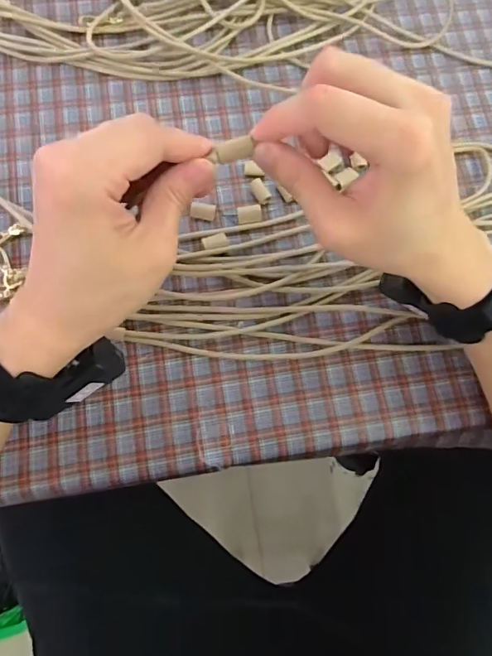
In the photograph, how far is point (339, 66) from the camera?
9.06 inches

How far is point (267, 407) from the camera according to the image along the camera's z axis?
0.35 m

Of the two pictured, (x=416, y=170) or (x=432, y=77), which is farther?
(x=432, y=77)

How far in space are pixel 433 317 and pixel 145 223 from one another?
0.622 feet

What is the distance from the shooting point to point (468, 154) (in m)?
0.41

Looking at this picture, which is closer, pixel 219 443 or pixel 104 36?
pixel 219 443

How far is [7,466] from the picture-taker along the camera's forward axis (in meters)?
0.33

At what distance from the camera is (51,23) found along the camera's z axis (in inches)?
16.98

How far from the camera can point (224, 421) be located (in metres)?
0.34

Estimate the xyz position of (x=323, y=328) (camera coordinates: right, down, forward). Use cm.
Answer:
(6.2, 0.0, 36.7)

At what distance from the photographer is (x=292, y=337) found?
14.32 inches

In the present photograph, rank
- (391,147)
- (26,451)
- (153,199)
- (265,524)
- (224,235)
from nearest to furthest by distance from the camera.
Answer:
1. (391,147)
2. (153,199)
3. (26,451)
4. (224,235)
5. (265,524)

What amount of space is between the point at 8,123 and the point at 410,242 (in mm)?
358

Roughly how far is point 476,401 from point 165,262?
261 millimetres

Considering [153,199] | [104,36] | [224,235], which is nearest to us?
[153,199]

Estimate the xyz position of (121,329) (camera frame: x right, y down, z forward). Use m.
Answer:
(-0.094, 0.001, 0.349)

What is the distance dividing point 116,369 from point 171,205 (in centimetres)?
12.5

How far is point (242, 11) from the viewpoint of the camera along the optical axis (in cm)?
43.2

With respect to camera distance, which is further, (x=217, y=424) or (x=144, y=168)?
(x=217, y=424)

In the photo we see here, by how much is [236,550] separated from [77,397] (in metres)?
0.83

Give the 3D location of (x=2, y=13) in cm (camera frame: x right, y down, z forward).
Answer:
(-22.7, -29.3, 42.9)

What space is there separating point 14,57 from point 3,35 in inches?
1.08

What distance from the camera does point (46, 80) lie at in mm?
416
